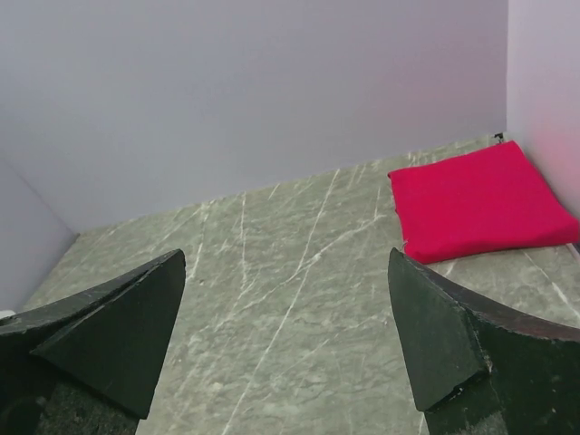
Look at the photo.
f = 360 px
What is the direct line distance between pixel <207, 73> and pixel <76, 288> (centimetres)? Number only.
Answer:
57.5
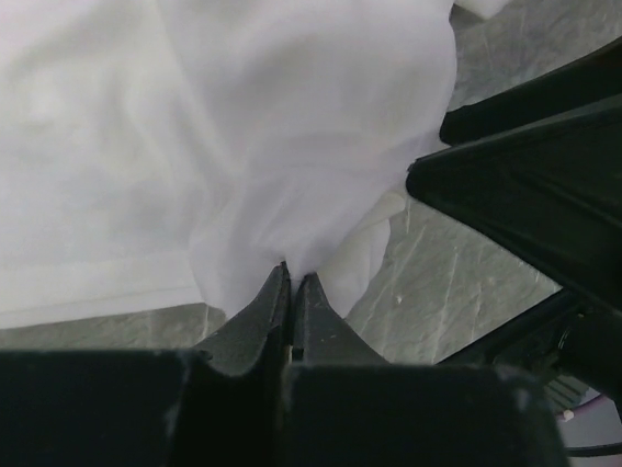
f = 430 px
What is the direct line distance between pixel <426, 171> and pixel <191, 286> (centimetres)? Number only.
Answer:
14.3
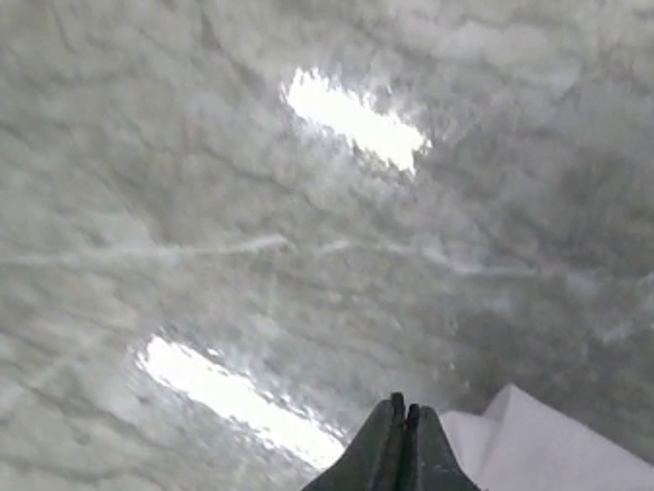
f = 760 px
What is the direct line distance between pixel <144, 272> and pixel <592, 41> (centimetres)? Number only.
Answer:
11.9
